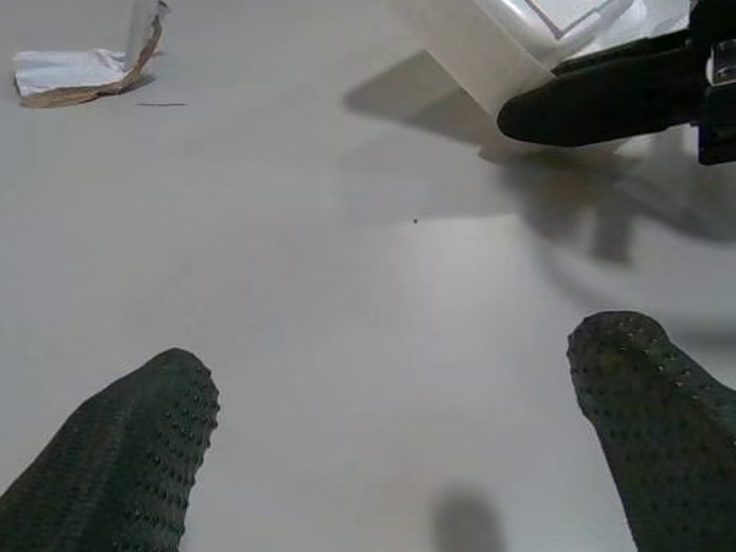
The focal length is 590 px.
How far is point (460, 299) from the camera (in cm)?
18.4
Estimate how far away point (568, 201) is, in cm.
21.6
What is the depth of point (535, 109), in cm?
21.1
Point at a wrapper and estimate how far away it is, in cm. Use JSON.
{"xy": [84, 68], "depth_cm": 27.7}
